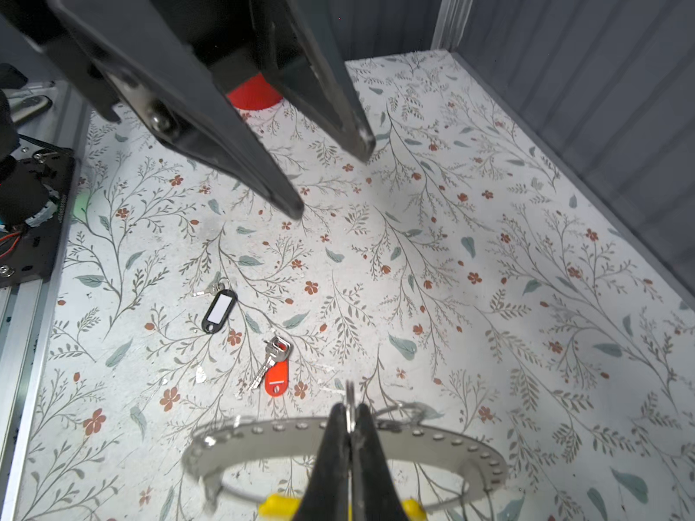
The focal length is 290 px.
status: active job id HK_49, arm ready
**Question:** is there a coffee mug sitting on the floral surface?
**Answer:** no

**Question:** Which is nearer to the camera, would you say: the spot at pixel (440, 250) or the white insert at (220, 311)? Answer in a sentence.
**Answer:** Looking at the spot at pixel (440, 250) and the white insert at (220, 311), what sits nearer the lens is the white insert at (220, 311).

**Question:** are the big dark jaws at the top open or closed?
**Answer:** open

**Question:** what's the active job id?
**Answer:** HK_49

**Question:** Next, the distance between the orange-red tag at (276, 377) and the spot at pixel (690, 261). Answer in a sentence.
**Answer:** The orange-red tag at (276, 377) and the spot at pixel (690, 261) sit about 54.0 cm from each other.

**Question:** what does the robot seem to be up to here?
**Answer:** probably picking up tagged keys

